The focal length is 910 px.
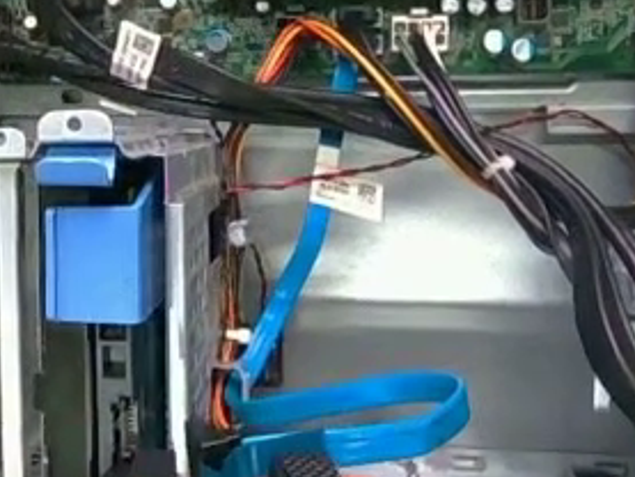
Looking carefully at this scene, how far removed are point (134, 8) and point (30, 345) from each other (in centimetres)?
16.2

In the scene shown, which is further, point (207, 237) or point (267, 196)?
point (267, 196)

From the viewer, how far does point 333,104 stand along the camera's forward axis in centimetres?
28.5

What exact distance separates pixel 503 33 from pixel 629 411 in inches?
5.60

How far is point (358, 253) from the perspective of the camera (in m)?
0.361

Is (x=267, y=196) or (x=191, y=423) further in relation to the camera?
(x=267, y=196)

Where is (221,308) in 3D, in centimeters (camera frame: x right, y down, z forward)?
(-3.0, 2.1, 28.1)

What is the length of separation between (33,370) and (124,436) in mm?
27

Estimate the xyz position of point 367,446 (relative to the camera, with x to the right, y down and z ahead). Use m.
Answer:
(0.010, 0.043, 0.199)

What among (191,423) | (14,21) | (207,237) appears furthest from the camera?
(14,21)

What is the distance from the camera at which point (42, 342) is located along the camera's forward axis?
0.209 meters

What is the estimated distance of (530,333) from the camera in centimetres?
36.2

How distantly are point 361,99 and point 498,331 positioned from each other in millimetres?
119

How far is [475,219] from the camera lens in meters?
0.357

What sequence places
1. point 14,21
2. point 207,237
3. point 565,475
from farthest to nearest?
1. point 565,475
2. point 14,21
3. point 207,237

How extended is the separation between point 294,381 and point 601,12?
17.7 cm

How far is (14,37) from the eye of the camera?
0.299 m

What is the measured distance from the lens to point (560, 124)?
0.338 meters

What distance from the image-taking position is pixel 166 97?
0.908 feet

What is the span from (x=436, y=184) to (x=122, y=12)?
0.135 metres

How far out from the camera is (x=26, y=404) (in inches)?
8.36

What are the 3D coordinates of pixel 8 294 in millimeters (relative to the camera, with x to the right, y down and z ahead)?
(-72, 13, 206)
